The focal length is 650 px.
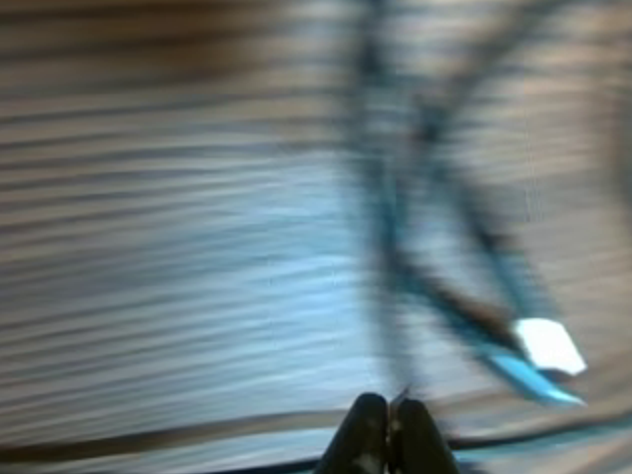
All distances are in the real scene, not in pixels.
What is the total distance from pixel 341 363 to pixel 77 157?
0.234 feet

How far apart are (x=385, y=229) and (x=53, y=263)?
0.204 feet

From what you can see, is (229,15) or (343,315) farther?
(343,315)

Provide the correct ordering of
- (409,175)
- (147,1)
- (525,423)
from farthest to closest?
1. (525,423)
2. (409,175)
3. (147,1)

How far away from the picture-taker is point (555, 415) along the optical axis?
0.564ft

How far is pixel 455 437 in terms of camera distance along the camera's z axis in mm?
169

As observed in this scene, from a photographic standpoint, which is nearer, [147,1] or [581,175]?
[147,1]

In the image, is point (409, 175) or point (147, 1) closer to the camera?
point (147, 1)

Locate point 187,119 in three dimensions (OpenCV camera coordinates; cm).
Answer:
(-2.2, -2.0, 11.4)

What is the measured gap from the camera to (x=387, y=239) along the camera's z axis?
13.4cm

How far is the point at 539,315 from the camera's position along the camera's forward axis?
0.498 ft

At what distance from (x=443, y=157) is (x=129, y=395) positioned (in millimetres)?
83

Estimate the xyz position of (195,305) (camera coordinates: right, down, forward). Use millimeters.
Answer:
(-24, 13, 135)

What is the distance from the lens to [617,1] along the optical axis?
113mm

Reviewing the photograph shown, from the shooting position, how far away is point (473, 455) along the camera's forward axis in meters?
0.175

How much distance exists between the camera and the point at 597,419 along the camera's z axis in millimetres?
176

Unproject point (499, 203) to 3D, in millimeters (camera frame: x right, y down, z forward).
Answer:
(39, -7, 133)

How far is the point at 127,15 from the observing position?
0.104 meters

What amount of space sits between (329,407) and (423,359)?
25 mm

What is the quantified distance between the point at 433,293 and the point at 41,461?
92mm

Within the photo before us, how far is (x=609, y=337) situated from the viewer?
0.160 m

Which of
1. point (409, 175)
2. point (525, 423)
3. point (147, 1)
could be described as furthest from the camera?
point (525, 423)
